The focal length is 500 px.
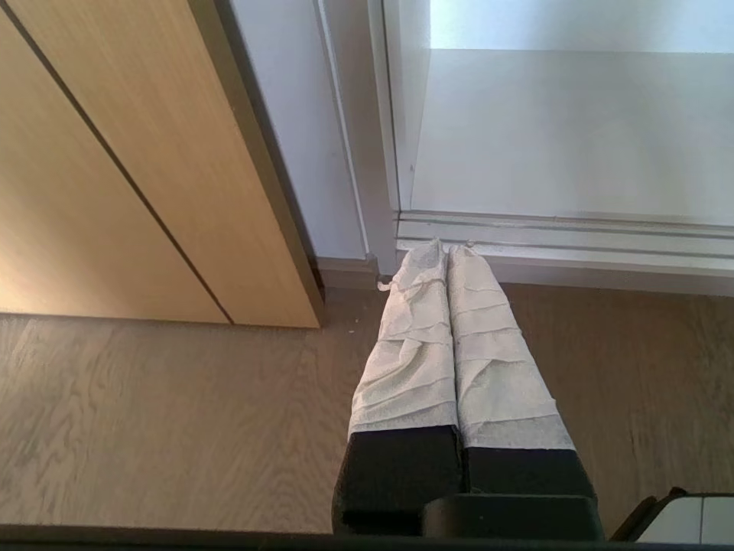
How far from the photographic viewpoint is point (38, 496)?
743 mm

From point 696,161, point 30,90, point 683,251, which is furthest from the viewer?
point 696,161

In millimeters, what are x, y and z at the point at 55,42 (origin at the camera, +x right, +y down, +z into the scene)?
(-266, -200, 441)

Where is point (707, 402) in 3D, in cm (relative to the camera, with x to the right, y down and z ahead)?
(51.1, 19.1, 70.9)

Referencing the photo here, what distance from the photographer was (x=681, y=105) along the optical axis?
956 mm

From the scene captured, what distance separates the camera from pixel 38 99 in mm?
495

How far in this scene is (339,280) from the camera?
0.878 m

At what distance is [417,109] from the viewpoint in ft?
2.891

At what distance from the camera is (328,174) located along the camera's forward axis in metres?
0.686

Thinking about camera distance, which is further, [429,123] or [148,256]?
[429,123]

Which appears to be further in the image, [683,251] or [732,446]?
[683,251]

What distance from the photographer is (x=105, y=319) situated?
90.6 centimetres

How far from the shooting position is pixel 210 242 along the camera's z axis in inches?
25.97

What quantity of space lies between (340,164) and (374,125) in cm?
7.4

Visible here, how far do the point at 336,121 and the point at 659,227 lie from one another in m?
0.569

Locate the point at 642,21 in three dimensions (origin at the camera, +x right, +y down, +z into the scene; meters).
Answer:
(0.570, -0.524, 0.995)

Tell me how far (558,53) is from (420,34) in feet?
1.306

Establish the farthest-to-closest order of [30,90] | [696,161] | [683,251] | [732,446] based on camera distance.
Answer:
[696,161] → [683,251] → [732,446] → [30,90]

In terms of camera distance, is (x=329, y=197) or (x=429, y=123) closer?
(x=329, y=197)

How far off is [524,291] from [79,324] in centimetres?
78.7

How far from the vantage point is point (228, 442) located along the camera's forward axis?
0.758 metres

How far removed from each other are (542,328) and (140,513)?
667 mm

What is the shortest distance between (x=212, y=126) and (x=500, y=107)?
69.3 cm
